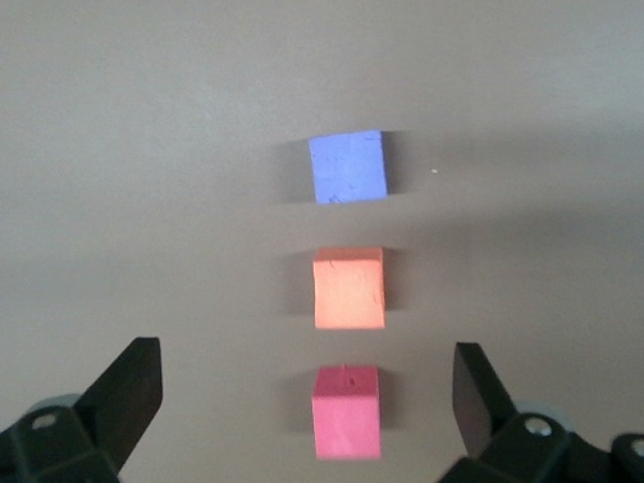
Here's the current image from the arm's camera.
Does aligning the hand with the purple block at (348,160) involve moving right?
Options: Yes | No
Yes
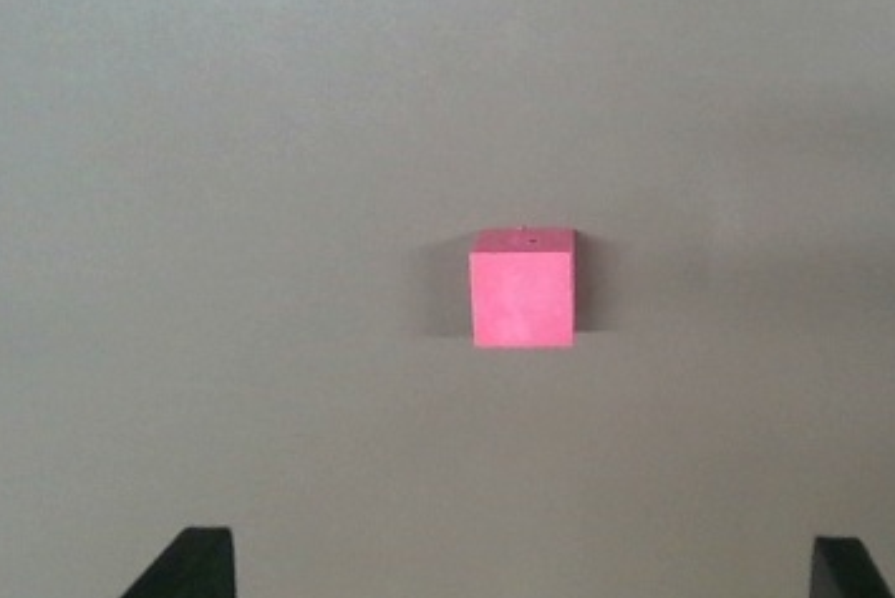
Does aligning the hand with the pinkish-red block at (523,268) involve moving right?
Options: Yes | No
No
